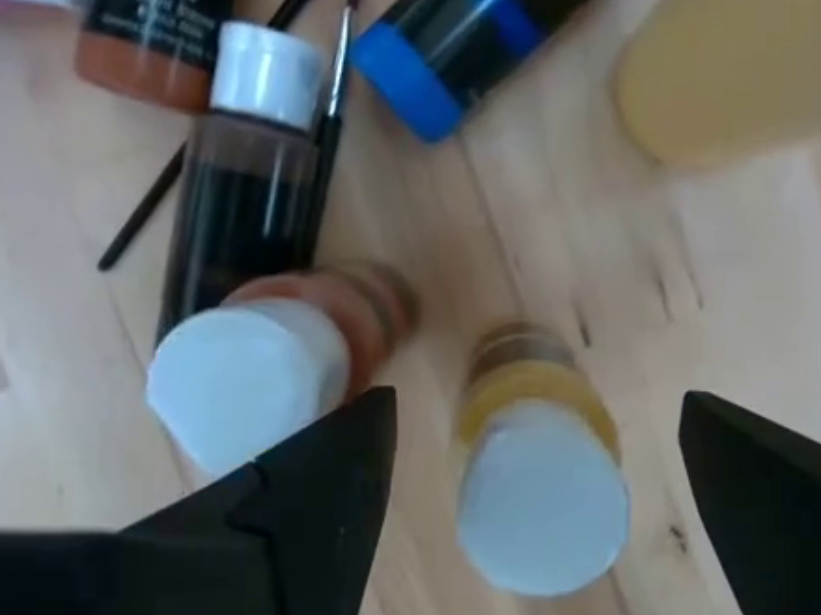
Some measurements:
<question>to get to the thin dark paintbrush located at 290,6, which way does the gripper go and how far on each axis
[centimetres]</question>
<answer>I'd say 6.7 cm left, 7.7 cm up and 10.0 cm forward.</answer>
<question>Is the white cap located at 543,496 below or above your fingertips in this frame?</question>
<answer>The white cap located at 543,496 appears below the fingertips in the frame.</answer>
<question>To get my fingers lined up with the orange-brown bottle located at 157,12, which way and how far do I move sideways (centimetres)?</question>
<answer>Roughly 9.2 cm left.</answer>
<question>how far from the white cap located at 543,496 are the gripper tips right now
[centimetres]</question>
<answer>Approximately 2.0 cm.</answer>
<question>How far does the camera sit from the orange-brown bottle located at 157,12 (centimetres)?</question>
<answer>About 15.0 cm from the camera.</answer>
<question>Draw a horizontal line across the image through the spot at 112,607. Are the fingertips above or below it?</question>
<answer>The fingertips appear above the spot at 112,607 in the image.</answer>
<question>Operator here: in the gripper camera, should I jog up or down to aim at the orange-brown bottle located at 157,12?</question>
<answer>Head up to aim at the orange-brown bottle located at 157,12.</answer>
